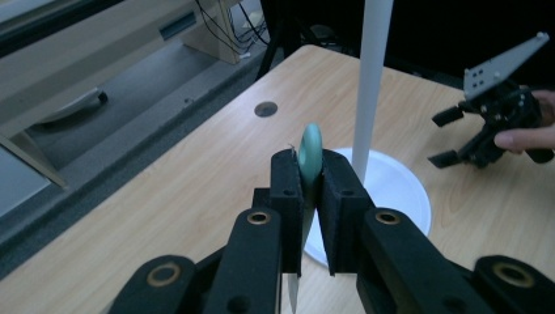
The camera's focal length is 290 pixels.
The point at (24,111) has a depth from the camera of 111.8 centimeters.
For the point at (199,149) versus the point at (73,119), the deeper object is the point at (73,119).
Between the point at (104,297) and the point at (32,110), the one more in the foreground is the point at (104,297).
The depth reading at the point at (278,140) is 53.1 centimeters.
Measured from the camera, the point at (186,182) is 50.0 centimeters away.
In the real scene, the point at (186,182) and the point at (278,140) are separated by 18.1 centimeters, point to point.
